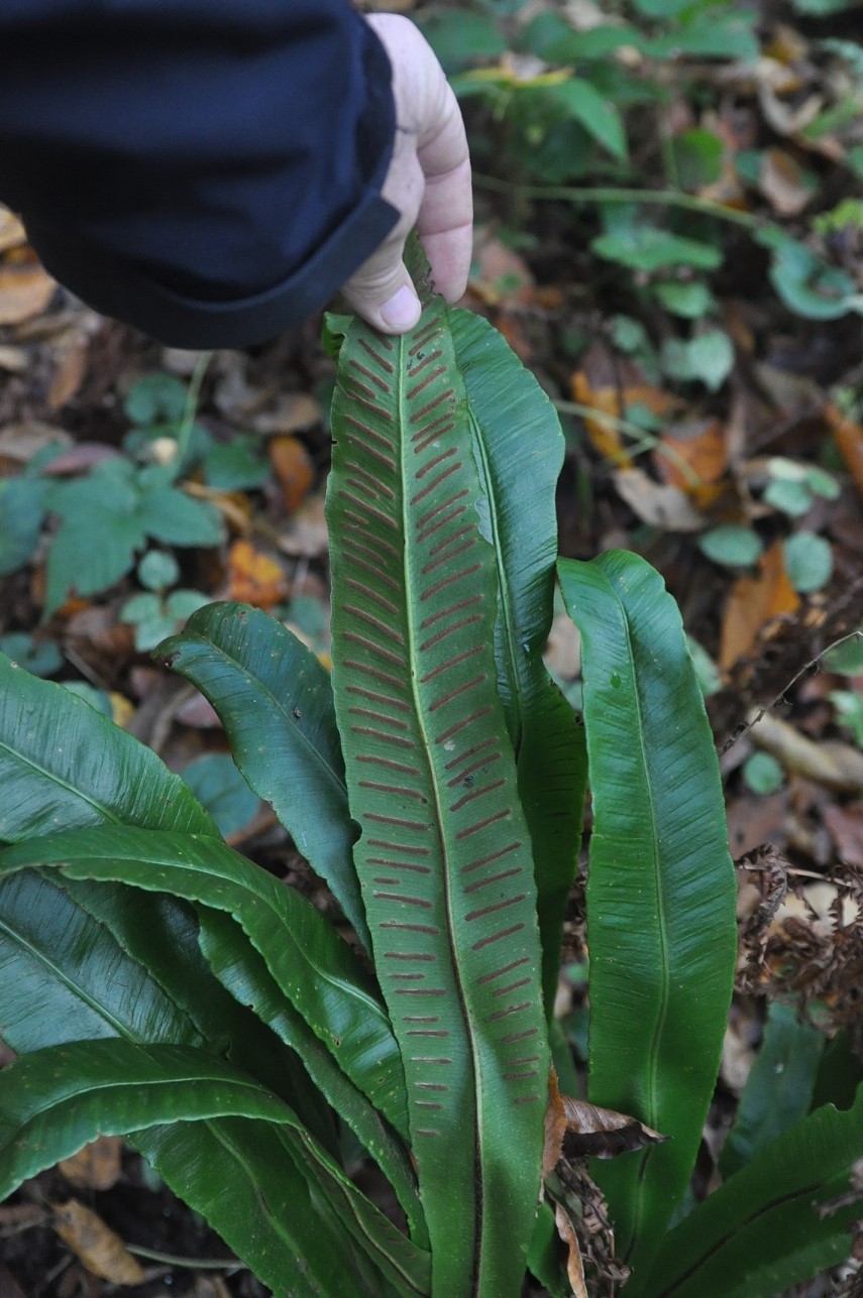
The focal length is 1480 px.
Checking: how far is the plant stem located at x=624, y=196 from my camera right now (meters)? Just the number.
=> 0.795
